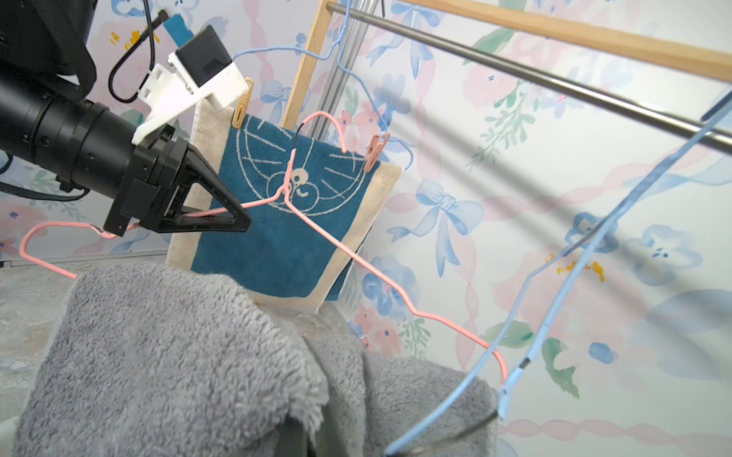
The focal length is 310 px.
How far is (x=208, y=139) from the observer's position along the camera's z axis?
1.455 feet

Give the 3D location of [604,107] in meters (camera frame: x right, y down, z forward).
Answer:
(0.170, -0.081, 0.262)

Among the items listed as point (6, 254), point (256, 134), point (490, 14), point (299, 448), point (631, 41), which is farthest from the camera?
point (6, 254)

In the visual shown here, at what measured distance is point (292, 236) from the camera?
55.4cm

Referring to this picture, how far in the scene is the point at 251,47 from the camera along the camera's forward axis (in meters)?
0.623

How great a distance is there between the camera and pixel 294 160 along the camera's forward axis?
0.494 meters

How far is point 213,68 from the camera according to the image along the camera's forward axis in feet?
0.675

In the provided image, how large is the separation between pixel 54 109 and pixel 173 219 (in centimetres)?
9.9

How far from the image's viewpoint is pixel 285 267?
0.579 m

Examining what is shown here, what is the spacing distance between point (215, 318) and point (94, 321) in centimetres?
5.3

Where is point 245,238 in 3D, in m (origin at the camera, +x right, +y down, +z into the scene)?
(-0.222, 0.016, 0.537)

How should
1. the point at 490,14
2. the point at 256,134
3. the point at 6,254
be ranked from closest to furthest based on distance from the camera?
the point at 490,14, the point at 256,134, the point at 6,254

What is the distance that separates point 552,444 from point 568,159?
0.439m

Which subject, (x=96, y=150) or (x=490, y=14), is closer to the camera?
(x=96, y=150)

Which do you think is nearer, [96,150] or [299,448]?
[299,448]

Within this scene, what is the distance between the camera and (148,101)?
207 mm

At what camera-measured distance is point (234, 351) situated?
3.49 inches

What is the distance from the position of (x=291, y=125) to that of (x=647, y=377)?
642mm

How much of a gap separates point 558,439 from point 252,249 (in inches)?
23.63

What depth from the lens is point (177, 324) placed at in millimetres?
100

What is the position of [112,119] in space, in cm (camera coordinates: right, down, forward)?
(-18.2, -7.3, 20.0)

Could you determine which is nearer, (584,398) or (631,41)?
(631,41)

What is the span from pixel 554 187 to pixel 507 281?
16.5cm
